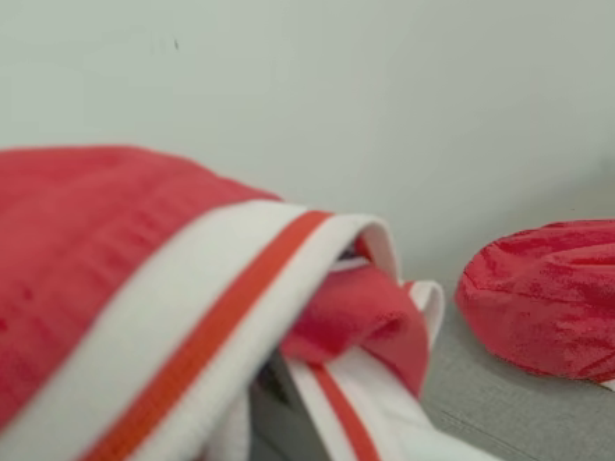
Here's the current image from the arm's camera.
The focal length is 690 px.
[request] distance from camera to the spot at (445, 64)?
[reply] Roughly 862 millimeters.
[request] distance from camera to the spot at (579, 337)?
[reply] Roughly 537 millimeters.
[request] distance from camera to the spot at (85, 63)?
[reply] Roughly 514 millimeters.
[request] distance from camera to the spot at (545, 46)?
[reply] Roughly 994 millimeters.
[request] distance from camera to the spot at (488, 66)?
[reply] Roughly 921 millimeters.
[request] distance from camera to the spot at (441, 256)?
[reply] Roughly 963 millimeters.
